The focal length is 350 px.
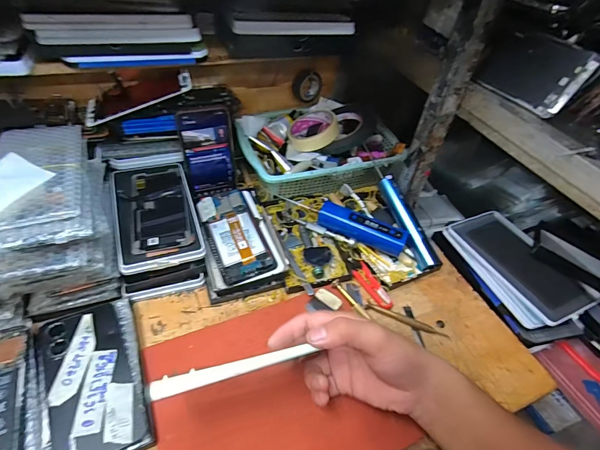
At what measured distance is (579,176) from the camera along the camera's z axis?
34.1 cm

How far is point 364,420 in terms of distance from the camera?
362 millimetres

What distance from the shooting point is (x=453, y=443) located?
31.3cm

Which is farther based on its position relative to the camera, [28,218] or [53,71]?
[53,71]

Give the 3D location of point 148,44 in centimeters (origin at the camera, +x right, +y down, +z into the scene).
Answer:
(-18.2, -21.7, 42.5)

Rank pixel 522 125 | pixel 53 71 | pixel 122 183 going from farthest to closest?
pixel 122 183 → pixel 53 71 → pixel 522 125

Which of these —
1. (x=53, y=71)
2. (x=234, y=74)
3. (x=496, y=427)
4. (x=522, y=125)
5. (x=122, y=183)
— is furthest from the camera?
(x=234, y=74)

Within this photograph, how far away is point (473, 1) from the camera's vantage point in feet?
1.190

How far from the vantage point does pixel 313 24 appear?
1.618 ft

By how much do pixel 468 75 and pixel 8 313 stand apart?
23.09 inches

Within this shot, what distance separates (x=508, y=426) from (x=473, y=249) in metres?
0.242

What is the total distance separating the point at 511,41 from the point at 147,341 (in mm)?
540

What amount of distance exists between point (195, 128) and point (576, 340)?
59.3 centimetres

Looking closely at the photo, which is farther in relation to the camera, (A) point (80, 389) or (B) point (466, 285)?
(B) point (466, 285)

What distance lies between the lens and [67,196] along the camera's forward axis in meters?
0.358

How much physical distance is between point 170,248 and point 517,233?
19.27 inches

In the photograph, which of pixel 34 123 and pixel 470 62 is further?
pixel 34 123

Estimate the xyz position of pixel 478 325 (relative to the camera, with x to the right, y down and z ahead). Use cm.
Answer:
(23.1, 13.0, 45.7)

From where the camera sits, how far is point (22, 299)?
39.8cm

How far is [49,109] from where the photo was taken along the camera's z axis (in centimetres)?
47.2

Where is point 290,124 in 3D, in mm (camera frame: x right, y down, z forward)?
(-17, -180, 634)

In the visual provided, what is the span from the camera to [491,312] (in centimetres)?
47.2

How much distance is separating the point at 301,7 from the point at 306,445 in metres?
0.531
